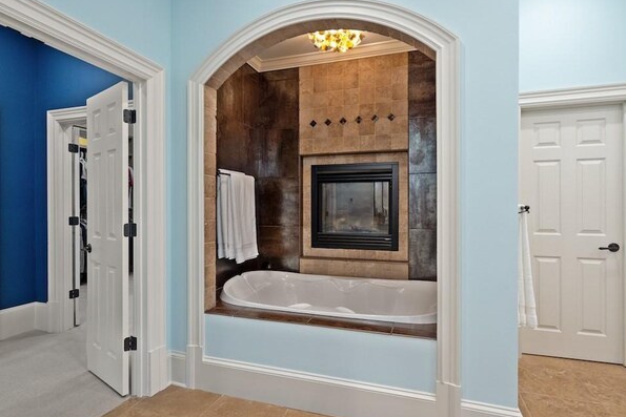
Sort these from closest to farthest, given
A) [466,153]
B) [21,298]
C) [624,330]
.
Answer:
[466,153] → [624,330] → [21,298]

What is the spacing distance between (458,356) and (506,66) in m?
1.46

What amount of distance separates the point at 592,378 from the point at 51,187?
182 inches

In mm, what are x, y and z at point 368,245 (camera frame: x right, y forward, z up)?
(543, 3315, -357)

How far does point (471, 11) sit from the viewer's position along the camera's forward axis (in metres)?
1.75

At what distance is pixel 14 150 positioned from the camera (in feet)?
10.3

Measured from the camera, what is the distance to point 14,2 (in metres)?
1.49

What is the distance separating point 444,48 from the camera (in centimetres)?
177

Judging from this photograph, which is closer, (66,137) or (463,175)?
(463,175)

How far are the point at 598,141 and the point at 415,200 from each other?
1419 mm

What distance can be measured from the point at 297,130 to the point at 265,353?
2189 millimetres

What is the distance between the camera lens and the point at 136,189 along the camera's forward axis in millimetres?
2189

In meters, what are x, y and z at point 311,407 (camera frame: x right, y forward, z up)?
(0.00, 1.97, -1.15)

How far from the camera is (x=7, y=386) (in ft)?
7.47

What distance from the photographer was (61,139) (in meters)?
3.22

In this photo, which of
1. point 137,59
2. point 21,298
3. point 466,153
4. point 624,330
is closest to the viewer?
point 466,153

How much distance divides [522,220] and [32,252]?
411 centimetres

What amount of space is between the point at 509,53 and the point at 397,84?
59.9 inches

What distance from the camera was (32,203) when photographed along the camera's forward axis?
10.8 feet

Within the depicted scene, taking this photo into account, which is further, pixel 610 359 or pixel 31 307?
pixel 31 307

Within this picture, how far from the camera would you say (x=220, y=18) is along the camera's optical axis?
2.21 m

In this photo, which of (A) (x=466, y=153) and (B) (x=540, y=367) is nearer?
(A) (x=466, y=153)

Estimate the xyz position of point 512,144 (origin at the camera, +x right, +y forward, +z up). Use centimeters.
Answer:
(99, 168, 32)
